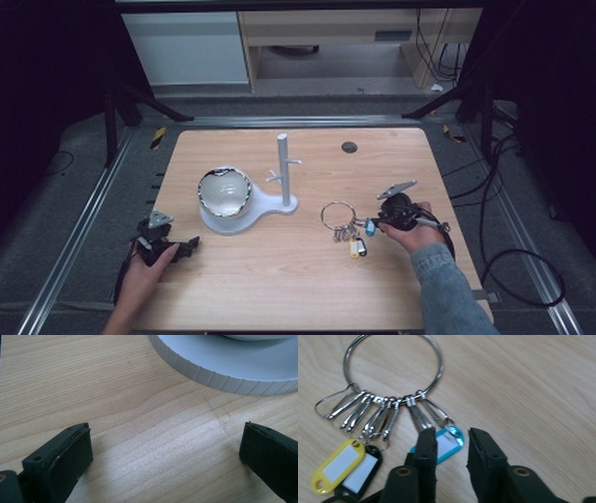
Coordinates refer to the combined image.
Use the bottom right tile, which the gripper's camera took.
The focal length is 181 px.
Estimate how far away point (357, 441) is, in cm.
14.3
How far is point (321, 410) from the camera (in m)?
0.155
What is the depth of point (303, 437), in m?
0.148
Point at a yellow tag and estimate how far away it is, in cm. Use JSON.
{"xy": [339, 467], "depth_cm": 13.5}
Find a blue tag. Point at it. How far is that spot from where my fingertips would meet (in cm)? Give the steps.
Where the fingertips would meet: pixel (451, 442), depth ≈ 11.2 cm
Blue tag: pixel (448, 442), depth ≈ 14.7 cm
Forward = object depth - fingertip depth = 14.7 - 11.2 = 3.5 cm
Right of the fingertips ≈ 0.1 cm
Down from the fingertips ≈ 0.3 cm
Straight-line distance = sqrt(forward^2 + right^2 + down^2) = sqrt(3.5^2 + 0.1^2 + 0.3^2) = 3.5 cm
